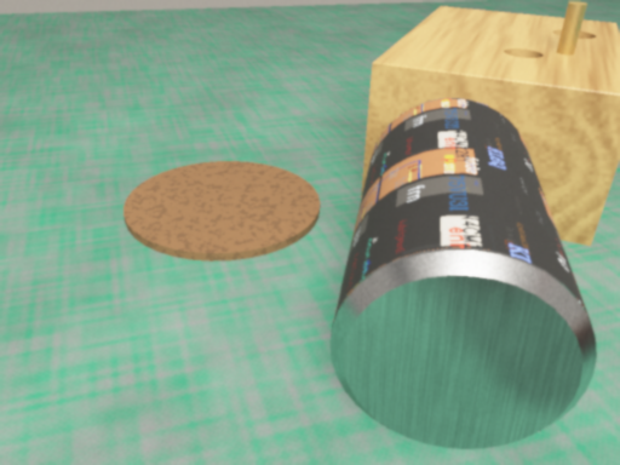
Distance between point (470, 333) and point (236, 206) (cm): 16
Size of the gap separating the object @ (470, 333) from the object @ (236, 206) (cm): 3
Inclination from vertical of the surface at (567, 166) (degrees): 0
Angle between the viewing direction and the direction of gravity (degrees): 59
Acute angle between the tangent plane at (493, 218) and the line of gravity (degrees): 82
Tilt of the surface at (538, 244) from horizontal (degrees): 29
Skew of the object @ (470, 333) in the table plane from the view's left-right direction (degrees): 80
